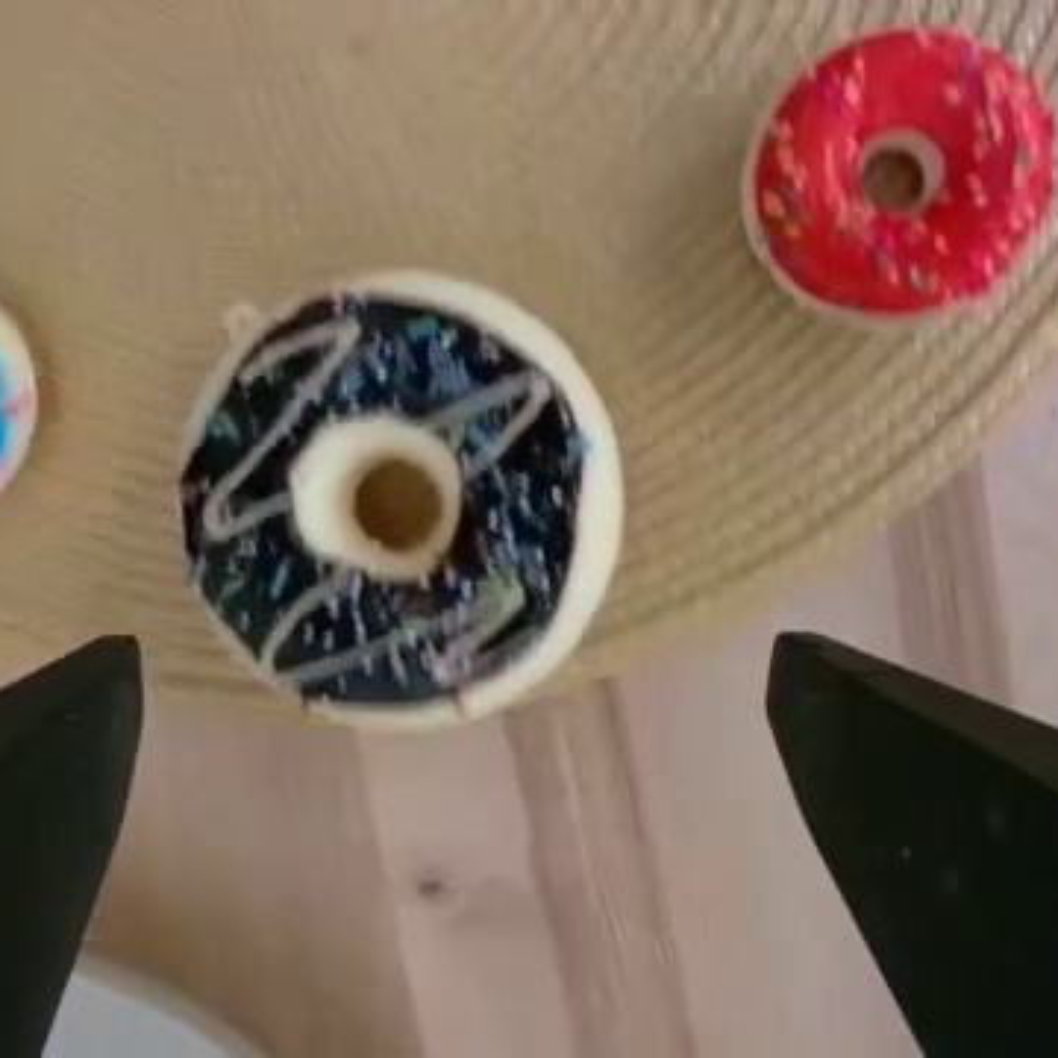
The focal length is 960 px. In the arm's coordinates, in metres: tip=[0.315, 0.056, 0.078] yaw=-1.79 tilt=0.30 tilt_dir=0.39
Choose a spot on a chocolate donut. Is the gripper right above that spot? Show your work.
Chocolate donut: at (395, 501)
Where the gripper would land: (509, 598)
Gap right in the image ≈ -0.022 m
Gap up in the image ≈ 0.016 m
Image right, in the arm's axes = (cos(yaw), sin(yaw)) = (cos(-1.79), sin(-1.79)) = (-0.217, -0.976)
Image up, in the arm's axes = (-sin(yaw), cos(yaw)) = (0.976, -0.217)
Move = gap right · image right + gap up · image up = -0.022 · (-0.217, -0.976) + 0.016 · (0.976, -0.217) = (0.020, 0.018) m
New position = tip + move = (0.315, 0.056) + (0.020, 0.018) = (0.335, 0.074) m
Distance to move = √(0.020² + 0.018²) = 0.027 m
Lined up (within 0.02 m)? 0.027 ≥ 0.02, so no
